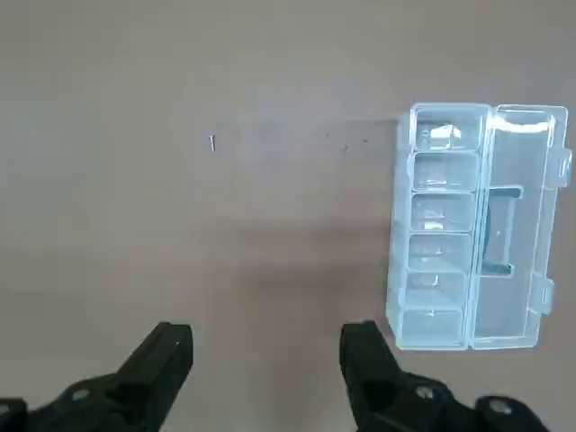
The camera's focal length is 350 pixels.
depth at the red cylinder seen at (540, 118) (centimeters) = Can't see any red cylinder
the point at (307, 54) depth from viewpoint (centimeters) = 55
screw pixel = (211, 141)
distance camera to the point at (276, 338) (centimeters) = 61
